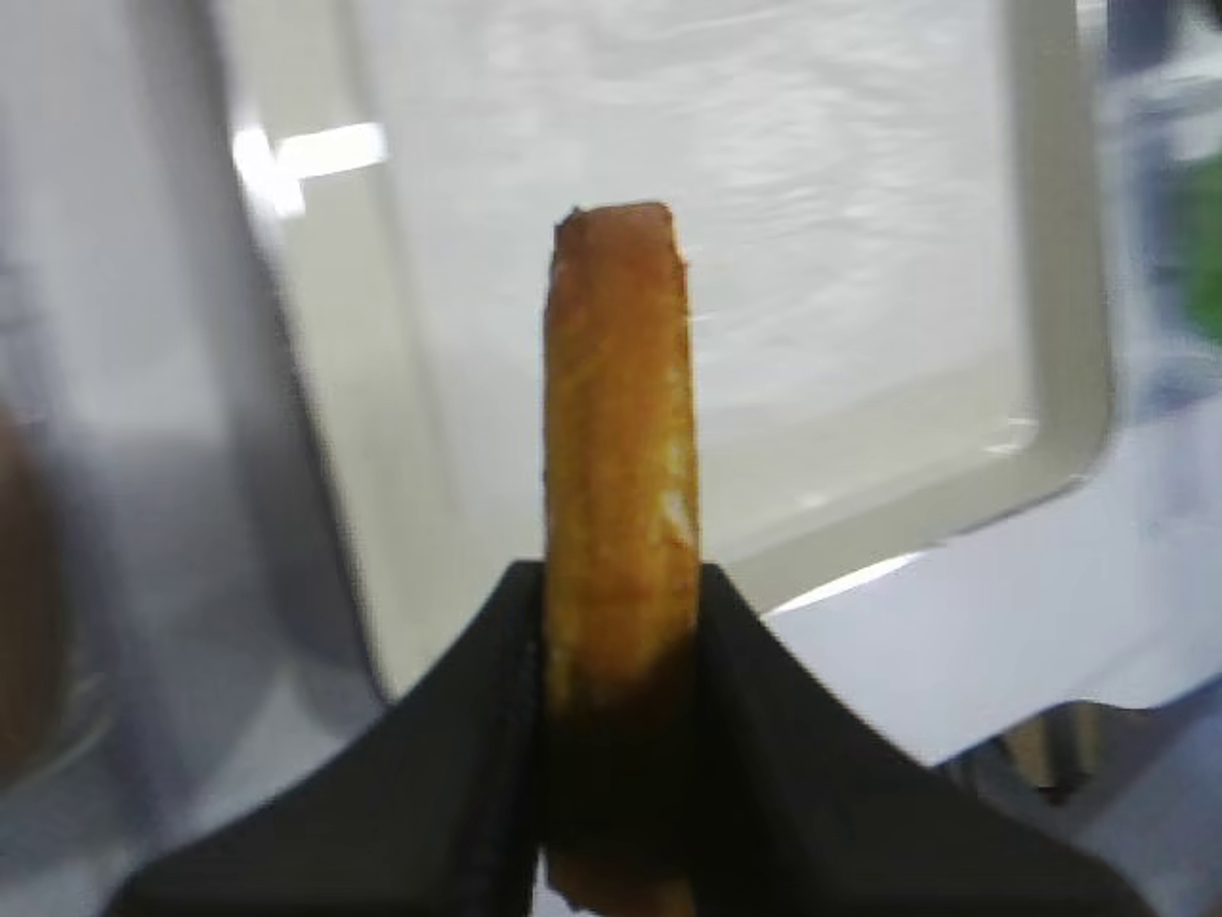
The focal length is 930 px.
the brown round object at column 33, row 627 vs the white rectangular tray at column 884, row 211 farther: The white rectangular tray
